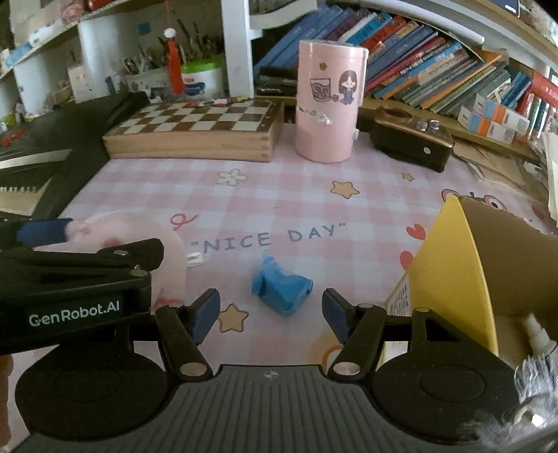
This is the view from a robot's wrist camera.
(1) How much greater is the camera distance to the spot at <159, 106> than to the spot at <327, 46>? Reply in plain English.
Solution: The additional distance from the camera to the spot at <159, 106>, beyond the spot at <327, 46>, is 186 millimetres.
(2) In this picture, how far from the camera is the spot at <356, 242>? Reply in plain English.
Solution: In camera coordinates, the spot at <356, 242> has a depth of 249 millimetres.
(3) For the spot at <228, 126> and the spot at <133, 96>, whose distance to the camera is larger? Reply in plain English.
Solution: Comparing how far the spot at <228, 126> and the spot at <133, 96> are from the camera, the farther is the spot at <133, 96>.
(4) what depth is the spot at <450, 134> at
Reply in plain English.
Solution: The spot at <450, 134> is at a depth of 326 millimetres.
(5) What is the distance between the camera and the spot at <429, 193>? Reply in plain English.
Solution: In this image, the depth of the spot at <429, 193> is roughly 303 millimetres.
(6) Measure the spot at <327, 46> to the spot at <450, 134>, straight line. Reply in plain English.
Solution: Measured in 3D, the distance from the spot at <327, 46> to the spot at <450, 134> is 248 millimetres.
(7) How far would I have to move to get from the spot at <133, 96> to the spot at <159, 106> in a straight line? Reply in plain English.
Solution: Measured in 3D, the distance from the spot at <133, 96> to the spot at <159, 106> is 101 millimetres.
